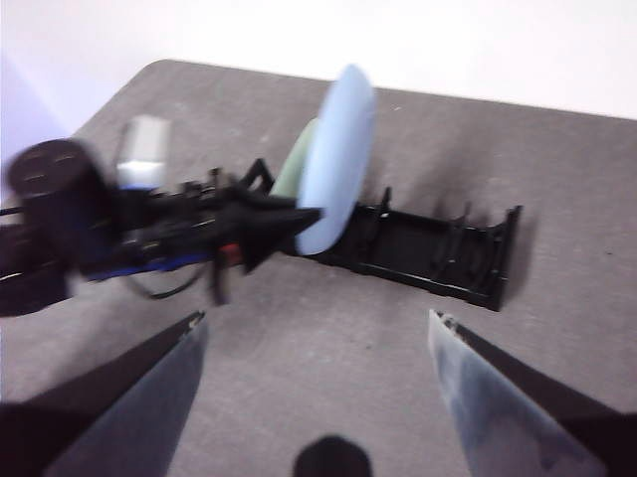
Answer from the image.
**Question:** What's the z-distance of the rack at (438, 249) from the camera? (Unit: inches)
**Answer:** 25.0 inches

**Question:** I need to know which is nearer the camera, the spot at (352, 192) or the spot at (53, 48).
**Answer:** The spot at (352, 192)

**Question:** Looking at this photo, what's the depth of the blue plate at (337, 160)? (Unit: inches)
**Answer:** 16.7 inches

**Question:** how far away is the spot at (458, 313) from the rack at (438, 249)
(Unit: inches)
**Answer:** 3.8 inches

**Question:** Of the spot at (458, 313) and the spot at (174, 96), which sits deeper in the scene?
**Answer:** The spot at (174, 96)

**Question:** What distance separates the spot at (557, 271) from the camera? (Unit: inches)
**Answer:** 23.7 inches

**Question:** From this vantage point, how far off is the spot at (550, 316)? (Unit: inches)
**Answer:** 22.3 inches

**Question:** I want to know how far the spot at (584, 428) is from the camera. (Unit: inches)
**Answer:** 2.8 inches

